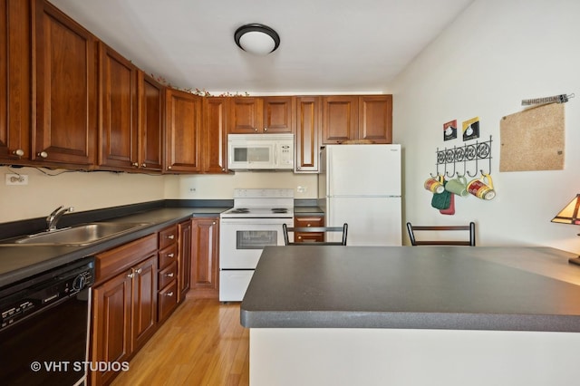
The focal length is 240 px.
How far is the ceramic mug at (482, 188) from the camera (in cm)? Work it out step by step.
Edge pixels: (466, 190), (495, 190)
Physical size ≈ 16.9 cm
Size in the image = 495 − 466 = 29 px
Distance = focal length × physical size / size in the image = 240 × 16.9 / 29 = 139.9 cm
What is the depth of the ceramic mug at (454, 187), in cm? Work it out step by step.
Edge pixels: (444, 186), (466, 186)
Physical size ≈ 15.3 cm
Size in the image = 466 − 444 = 22 px
Distance = focal length × physical size / size in the image = 240 × 15.3 / 22 = 166.9 cm
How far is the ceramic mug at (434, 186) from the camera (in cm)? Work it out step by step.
Edge pixels: (423, 185), (444, 185)
Physical size ≈ 15.9 cm
Size in the image = 444 − 423 = 21 px
Distance = focal length × physical size / size in the image = 240 × 15.9 / 21 = 181.7 cm
